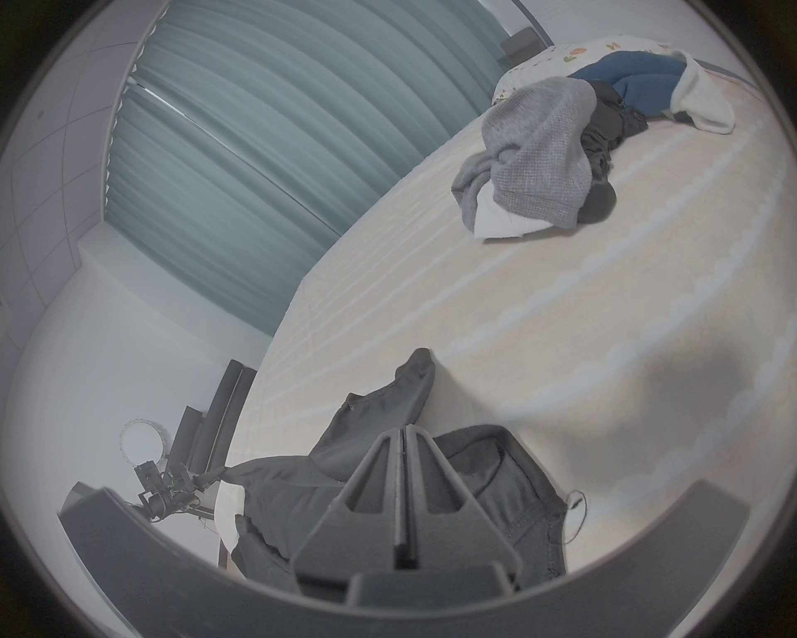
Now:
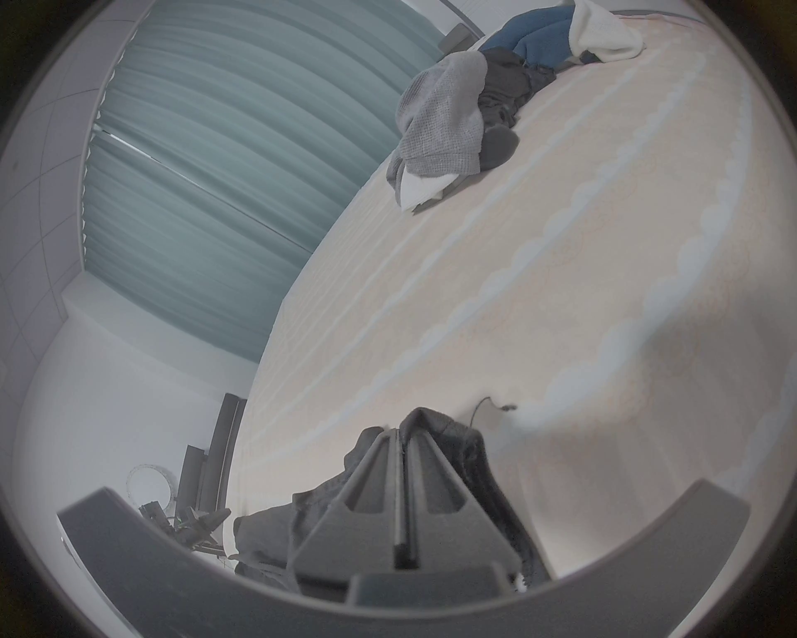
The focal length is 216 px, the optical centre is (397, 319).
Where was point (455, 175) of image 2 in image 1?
[550, 223]
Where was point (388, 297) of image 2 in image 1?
[453, 339]
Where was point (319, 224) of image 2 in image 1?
[351, 208]
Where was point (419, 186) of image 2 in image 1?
[503, 220]
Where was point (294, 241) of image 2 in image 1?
[323, 221]
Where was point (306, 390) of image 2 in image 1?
[337, 404]
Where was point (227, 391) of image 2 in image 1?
[233, 357]
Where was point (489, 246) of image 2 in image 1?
[583, 329]
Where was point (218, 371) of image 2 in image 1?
[227, 337]
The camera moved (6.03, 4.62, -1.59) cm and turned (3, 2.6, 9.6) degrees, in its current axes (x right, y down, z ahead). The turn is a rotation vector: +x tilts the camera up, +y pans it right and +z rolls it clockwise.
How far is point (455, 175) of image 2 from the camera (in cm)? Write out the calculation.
In image 1: (550, 223)
Lens distortion: too large to triangulate
Estimated depth ≈ 19.3 cm
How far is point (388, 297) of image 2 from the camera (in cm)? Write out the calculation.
In image 1: (453, 339)
Lens distortion: small
Corrected for the turn = (453, 339) rotated by (-3, -2.6, -9.6) degrees = (446, 341)
Disparity in x = 446 - 388 = 58 px
Pixels from centre = 446 - 397 = 49 px
Depth = (focal length * move right - pixels from centre * move ahead) / disparity = (216 * 6.03 - 49 * (-1.59)) / 58 = (1302.48 - (-77.91)) / 58 = 1380.39 / 58 = 23.8 cm
